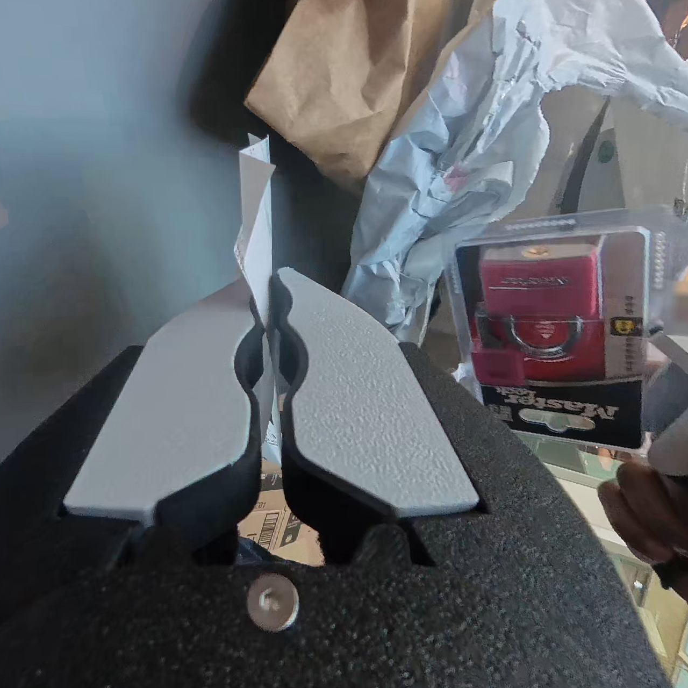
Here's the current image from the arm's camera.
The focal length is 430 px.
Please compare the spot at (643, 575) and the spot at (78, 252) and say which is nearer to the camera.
the spot at (78, 252)
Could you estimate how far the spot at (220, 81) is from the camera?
about 8.7 inches
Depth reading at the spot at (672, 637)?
about 115.8 inches
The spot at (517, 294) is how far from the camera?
about 8.4 inches
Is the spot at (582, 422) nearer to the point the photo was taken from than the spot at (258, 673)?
nope
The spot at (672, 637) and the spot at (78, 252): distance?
about 148.1 inches
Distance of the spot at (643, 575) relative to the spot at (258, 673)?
about 190.0 inches
